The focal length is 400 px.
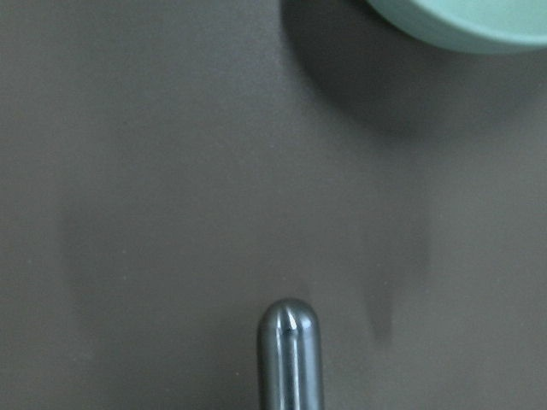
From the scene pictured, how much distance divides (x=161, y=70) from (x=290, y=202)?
80 millimetres

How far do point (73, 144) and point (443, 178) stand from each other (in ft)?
0.537

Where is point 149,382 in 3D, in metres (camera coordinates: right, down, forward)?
(-0.055, 0.079, 0.174)

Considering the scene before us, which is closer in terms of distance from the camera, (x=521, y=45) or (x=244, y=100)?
(x=521, y=45)

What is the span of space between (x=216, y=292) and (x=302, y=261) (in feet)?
0.133

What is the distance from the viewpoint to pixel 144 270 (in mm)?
173

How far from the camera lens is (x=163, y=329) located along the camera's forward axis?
17.4cm

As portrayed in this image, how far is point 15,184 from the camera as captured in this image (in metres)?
0.168

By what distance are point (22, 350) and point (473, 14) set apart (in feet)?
0.789

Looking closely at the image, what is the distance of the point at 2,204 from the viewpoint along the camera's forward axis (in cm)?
16.8

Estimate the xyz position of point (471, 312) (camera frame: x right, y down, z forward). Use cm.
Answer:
(9.1, 5.0, 18.2)

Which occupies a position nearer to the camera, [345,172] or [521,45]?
[521,45]

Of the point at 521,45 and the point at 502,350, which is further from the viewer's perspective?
the point at 502,350

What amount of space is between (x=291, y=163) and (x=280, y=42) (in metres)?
0.053

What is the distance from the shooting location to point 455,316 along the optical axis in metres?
0.182

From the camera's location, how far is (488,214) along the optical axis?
18.2cm

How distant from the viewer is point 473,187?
18.1cm

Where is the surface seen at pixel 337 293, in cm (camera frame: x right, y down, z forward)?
(2.8, 4.0, 17.8)

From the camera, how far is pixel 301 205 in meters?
0.176

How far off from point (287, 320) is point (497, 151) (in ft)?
0.400

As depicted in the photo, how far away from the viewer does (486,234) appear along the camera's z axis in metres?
0.182
